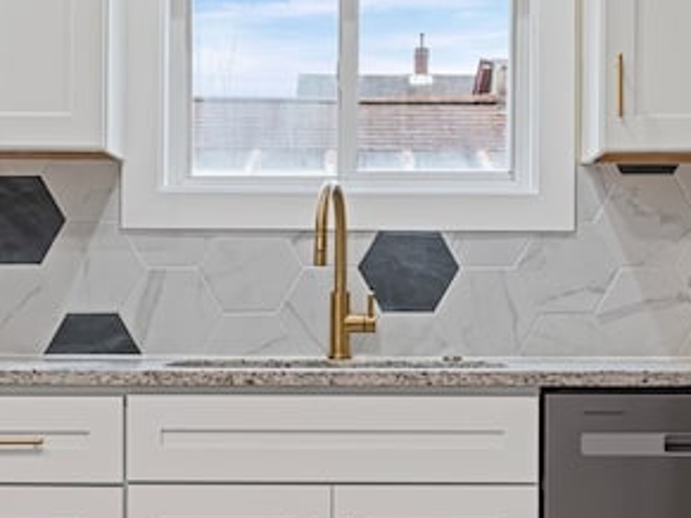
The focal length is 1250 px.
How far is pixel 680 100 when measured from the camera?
2.70 m

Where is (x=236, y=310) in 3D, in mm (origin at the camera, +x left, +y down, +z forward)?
(262, 123, 3002)

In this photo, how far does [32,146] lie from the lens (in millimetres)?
2743

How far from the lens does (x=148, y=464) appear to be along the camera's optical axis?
8.03 feet

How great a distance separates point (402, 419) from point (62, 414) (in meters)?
0.67

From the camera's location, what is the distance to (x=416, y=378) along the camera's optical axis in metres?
2.44

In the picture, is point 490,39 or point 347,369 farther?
point 490,39

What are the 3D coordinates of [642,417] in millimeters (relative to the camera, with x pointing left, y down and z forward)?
(-573, 305, 2413)

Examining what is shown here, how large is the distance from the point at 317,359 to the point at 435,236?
1.36 ft

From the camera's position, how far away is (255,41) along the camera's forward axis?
123 inches

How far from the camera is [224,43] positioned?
3.12 m

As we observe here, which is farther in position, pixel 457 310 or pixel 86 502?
pixel 457 310

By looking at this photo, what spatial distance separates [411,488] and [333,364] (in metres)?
0.43

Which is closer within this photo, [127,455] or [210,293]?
[127,455]

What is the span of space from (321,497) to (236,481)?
0.56 feet

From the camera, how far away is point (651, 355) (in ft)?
9.78

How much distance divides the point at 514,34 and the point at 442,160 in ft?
1.15

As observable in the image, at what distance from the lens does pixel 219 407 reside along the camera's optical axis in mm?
2458

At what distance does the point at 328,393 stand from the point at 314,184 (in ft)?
2.45

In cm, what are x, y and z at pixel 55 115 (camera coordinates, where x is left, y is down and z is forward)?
(63, -31, 274)

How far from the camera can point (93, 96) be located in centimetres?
274
